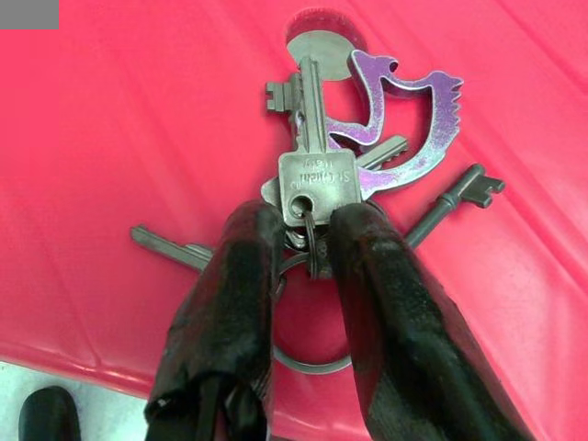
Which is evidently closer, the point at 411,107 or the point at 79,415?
the point at 411,107

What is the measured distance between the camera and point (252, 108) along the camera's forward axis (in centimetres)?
12.7

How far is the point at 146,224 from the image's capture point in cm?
11.6

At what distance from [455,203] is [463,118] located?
0.036m

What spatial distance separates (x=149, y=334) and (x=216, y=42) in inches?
4.07

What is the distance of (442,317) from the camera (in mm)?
58

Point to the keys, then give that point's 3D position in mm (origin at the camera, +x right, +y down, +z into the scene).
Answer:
(317, 179), at (8, -10, 115)

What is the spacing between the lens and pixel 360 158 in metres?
0.124

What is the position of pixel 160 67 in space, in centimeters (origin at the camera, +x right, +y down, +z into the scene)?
(-4.7, -5.2, 13.4)

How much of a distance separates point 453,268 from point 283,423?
0.067m

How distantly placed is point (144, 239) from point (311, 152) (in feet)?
0.188

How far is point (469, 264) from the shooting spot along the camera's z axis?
114mm

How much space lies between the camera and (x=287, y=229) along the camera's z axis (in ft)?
0.368

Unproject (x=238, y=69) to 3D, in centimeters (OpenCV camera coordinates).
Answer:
(-1.9, -5.1, 13.3)

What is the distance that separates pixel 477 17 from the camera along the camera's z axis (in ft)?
0.476

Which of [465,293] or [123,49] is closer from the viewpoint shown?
[465,293]

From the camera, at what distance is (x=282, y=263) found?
10.0cm

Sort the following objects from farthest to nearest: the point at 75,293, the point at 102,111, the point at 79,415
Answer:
the point at 79,415
the point at 102,111
the point at 75,293
